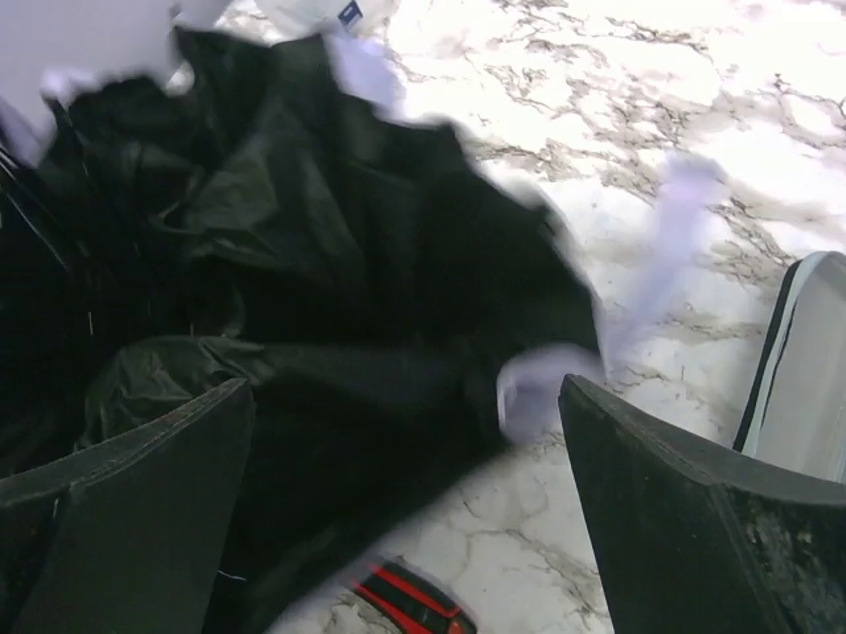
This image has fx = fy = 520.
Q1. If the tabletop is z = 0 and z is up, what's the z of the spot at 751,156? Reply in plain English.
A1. Its height is 0.0 inches.

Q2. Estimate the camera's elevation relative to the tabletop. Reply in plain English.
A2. It's 16.2 inches up.

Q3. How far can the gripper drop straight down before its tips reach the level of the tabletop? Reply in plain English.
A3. The drop is 10.8 inches.

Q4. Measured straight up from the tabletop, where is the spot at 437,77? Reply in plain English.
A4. It's 0.0 inches up.

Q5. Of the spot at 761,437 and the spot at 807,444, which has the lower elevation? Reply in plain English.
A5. It's the spot at 807,444.

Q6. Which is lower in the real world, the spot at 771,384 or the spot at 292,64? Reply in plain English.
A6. The spot at 771,384 is lower.

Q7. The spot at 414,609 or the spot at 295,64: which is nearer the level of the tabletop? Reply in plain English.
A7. The spot at 414,609 is lower.

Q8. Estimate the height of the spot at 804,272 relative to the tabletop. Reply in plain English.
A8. It's 2.1 inches up.

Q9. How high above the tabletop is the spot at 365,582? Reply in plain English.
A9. Its height is 0.6 inches.

